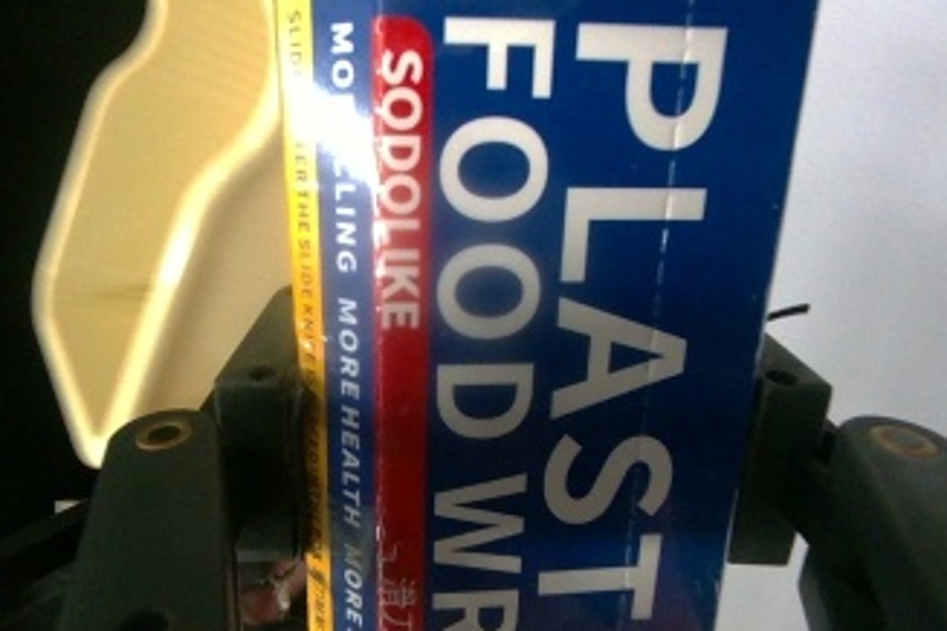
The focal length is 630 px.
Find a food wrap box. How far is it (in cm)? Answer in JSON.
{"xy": [543, 96], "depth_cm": 6.2}
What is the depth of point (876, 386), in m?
0.213
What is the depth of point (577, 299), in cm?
6.8
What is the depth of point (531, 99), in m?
0.062
